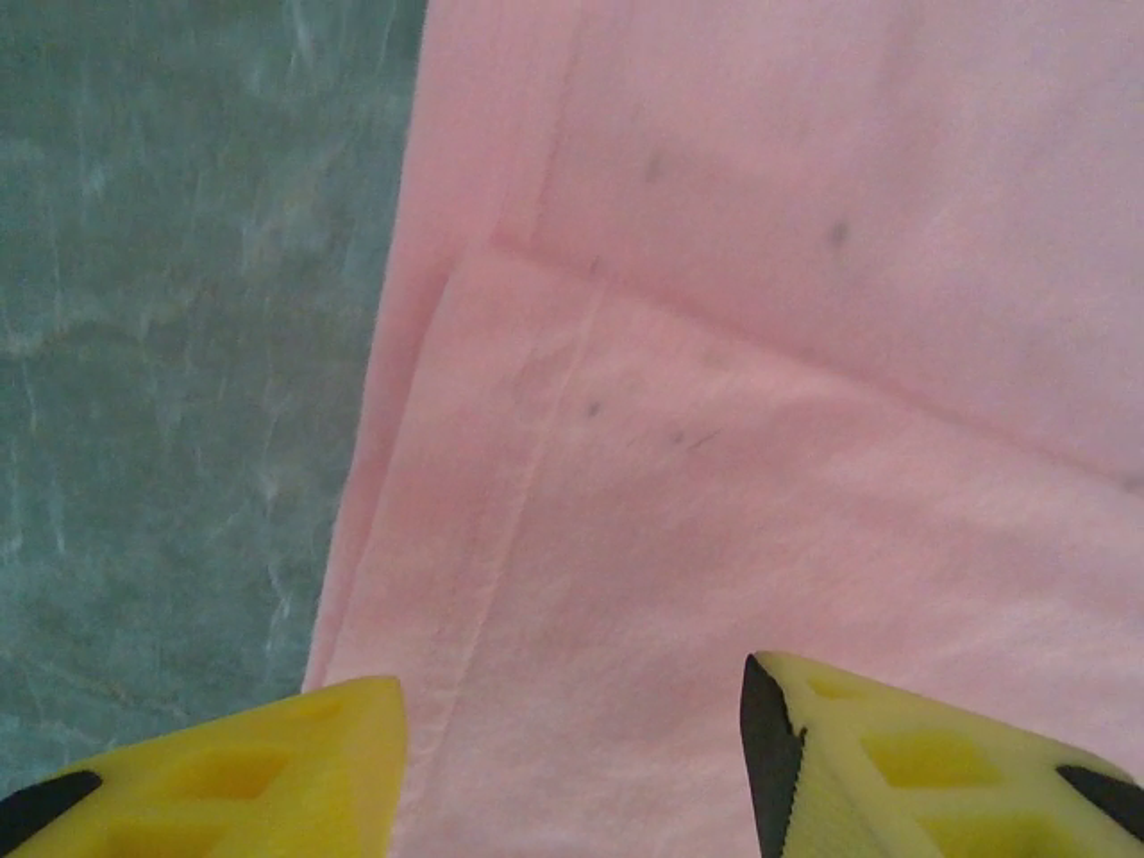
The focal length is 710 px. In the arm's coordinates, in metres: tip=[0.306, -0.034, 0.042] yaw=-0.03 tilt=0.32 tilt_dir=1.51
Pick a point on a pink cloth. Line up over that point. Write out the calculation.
Pink cloth: at (760, 344)
Where the gripper would land: (572, 603)
Offset right in the picture ≈ 0.032 m
Offset up in the picture ≈ 0.045 m
Picture right, in the arm's axes = (cos(yaw), sin(yaw)) = (cos(-0.03), sin(-0.03)) = (1.000, -0.030)
Picture up, in the arm's axes = (-sin(yaw), cos(yaw)) = (0.030, 1.000)
Move = offset right · picture right + offset up · picture up = 0.032 · (1.000, -0.030) + 0.045 · (0.030, 1.000) = (0.033, 0.044) m
Goal = tip + move = (0.306, -0.034) + (0.033, 0.044) = (0.339, 0.010) m
Length of the move = √(0.033² + 0.044²) = 0.055 m
Lined up before moving (within 0.02 m)? 0.055 ≥ 0.02, so no
